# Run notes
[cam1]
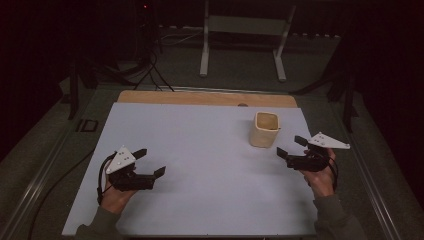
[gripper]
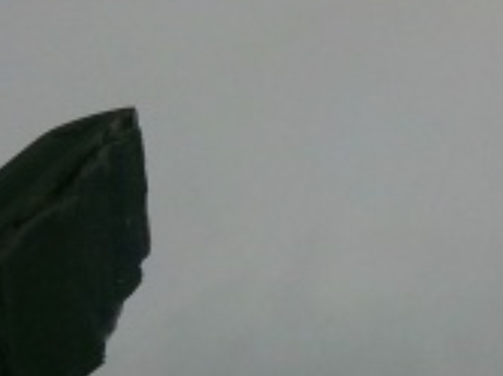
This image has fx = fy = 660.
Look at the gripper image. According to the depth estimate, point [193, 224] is 24.9 centimeters from the camera.
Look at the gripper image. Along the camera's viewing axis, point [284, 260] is 23.6 centimeters out.
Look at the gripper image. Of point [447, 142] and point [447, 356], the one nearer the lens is point [447, 356].
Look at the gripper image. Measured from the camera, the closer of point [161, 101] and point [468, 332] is point [468, 332].
